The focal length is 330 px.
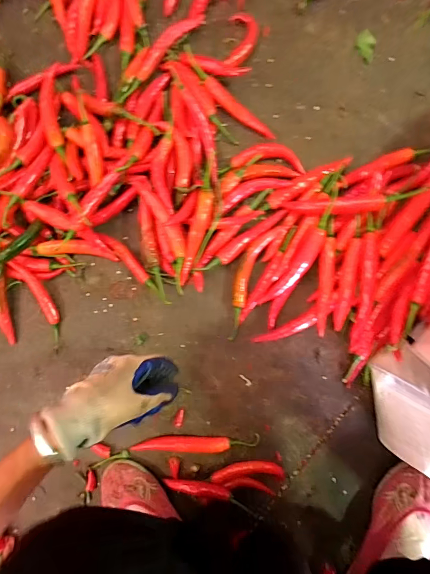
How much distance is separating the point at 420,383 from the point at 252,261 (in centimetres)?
26.2

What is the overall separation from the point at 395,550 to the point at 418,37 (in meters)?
0.72

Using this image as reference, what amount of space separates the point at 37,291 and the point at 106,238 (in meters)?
0.13

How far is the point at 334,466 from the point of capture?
1.584ft

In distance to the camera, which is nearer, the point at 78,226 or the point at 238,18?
the point at 78,226

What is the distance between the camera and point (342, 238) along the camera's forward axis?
1.518 feet

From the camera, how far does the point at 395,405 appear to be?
446mm

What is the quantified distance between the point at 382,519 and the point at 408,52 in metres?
0.67

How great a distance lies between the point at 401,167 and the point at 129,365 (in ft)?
1.45

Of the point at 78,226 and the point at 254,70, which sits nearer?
the point at 78,226

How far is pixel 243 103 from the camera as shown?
498 millimetres

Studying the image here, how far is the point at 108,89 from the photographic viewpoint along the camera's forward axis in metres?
0.51

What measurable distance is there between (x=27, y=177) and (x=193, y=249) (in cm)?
26.8

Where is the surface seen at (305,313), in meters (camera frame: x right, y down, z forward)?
(0.132, 0.039, 0.477)

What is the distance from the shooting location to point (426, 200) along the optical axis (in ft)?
1.45

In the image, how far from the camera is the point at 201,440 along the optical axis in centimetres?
49.4

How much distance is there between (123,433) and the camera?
50.3cm

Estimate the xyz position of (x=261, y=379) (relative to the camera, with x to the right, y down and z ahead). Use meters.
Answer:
(0.071, 0.139, 0.492)

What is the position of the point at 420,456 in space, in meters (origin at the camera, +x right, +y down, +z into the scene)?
(0.266, 0.220, 0.423)

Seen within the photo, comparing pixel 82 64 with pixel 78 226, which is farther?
pixel 82 64

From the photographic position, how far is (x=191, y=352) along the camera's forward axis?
1.637ft
